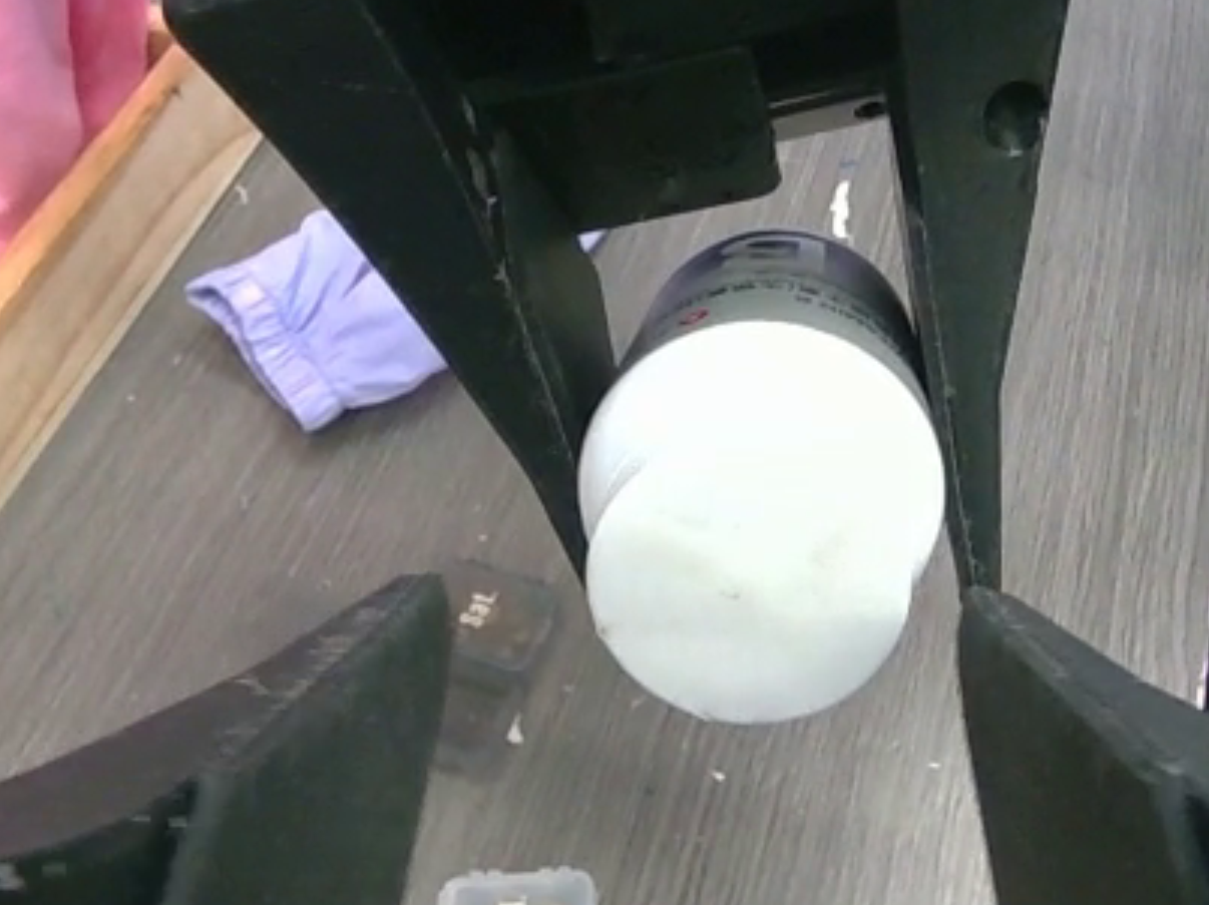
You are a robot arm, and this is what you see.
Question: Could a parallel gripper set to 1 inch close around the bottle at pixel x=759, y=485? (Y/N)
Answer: N.

